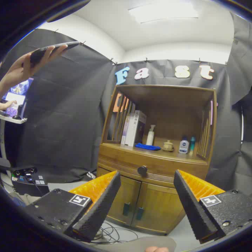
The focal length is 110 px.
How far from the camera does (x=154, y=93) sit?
62.3cm

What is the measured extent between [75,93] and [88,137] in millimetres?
648

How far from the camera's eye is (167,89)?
0.539 metres

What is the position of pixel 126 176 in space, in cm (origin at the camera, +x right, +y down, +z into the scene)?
(-1.1, 27.6, 49.5)

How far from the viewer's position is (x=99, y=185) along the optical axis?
4.28 inches

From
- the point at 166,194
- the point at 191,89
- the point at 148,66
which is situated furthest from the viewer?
the point at 148,66

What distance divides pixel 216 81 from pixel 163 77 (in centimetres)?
66.4

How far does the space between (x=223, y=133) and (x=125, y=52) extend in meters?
2.776

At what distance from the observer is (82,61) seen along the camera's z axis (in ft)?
4.035

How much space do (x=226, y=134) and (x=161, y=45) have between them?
2312 mm

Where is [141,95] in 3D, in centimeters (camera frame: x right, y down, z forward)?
(9.4, -23.2, 71.5)

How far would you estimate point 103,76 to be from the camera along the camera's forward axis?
1.527m

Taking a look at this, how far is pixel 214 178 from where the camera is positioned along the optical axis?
683 millimetres

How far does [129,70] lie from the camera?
60.70 inches

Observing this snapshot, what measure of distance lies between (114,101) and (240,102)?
3.771 feet

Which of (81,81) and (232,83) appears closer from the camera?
(232,83)

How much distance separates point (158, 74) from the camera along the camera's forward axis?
4.189 feet

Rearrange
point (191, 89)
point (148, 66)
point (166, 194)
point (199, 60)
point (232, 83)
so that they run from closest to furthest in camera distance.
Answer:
point (166, 194), point (191, 89), point (232, 83), point (199, 60), point (148, 66)

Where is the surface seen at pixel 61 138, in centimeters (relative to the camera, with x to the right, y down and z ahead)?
(-74.6, 15.2, 111.7)

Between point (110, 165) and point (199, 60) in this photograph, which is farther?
point (199, 60)

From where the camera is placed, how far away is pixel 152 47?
71.69 inches

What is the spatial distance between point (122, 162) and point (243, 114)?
1178mm

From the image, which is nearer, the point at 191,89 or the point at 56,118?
the point at 191,89
